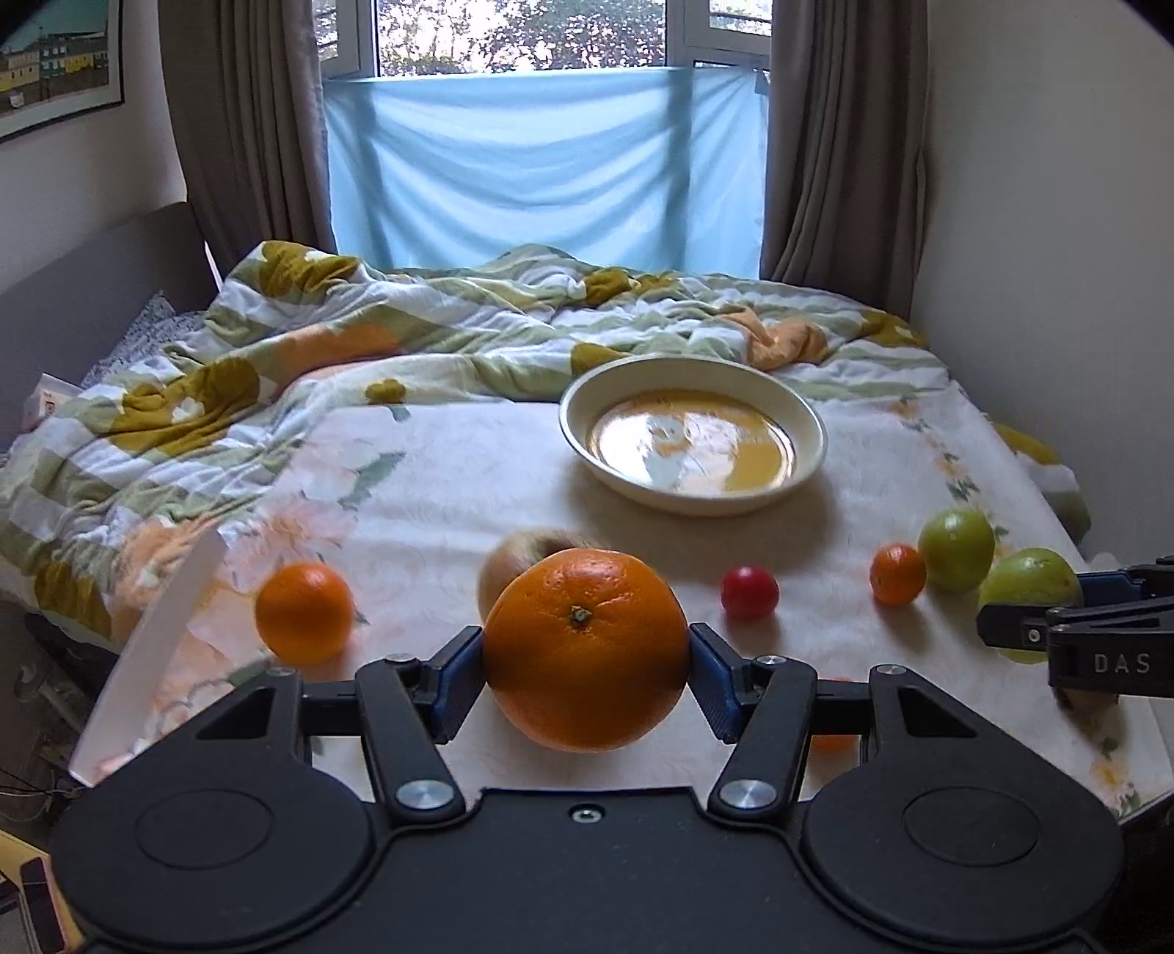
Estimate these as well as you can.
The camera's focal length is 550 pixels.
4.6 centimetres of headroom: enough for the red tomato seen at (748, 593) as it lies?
yes

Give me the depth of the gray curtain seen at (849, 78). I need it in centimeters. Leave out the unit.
92.0

